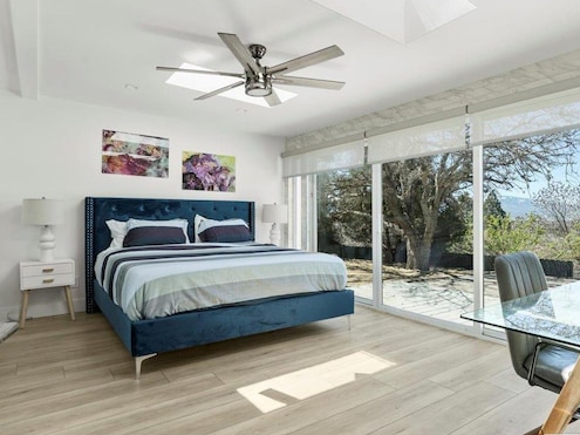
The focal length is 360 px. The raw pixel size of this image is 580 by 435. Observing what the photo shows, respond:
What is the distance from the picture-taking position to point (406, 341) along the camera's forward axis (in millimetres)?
3201

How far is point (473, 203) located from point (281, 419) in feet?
8.63

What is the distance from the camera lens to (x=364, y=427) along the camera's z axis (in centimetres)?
192

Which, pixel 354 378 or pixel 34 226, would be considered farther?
pixel 34 226

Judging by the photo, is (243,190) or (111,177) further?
(243,190)

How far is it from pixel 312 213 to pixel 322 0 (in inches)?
142

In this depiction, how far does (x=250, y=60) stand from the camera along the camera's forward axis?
7.99ft

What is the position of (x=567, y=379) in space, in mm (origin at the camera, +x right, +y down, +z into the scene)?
(1119, 651, 1445)

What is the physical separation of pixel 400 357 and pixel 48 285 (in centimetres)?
343

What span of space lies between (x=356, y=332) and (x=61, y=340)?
105 inches

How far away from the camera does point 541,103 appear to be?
2863mm

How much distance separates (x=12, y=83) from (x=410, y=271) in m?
4.58

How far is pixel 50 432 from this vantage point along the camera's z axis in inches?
73.0

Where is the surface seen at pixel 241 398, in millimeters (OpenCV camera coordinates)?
(-293, 1107, 2206)

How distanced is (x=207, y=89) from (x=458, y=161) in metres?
2.70

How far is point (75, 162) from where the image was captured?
162 inches

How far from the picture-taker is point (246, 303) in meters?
2.92

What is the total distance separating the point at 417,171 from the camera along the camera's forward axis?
13.3 feet

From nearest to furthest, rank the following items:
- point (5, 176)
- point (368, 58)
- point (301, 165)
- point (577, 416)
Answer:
point (577, 416), point (368, 58), point (5, 176), point (301, 165)

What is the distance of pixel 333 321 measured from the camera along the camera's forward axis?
3817 millimetres

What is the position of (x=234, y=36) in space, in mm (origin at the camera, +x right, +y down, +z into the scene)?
(-332, -1093, 2179)

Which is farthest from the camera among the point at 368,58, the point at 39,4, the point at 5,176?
the point at 5,176

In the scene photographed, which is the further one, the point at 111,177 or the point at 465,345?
the point at 111,177
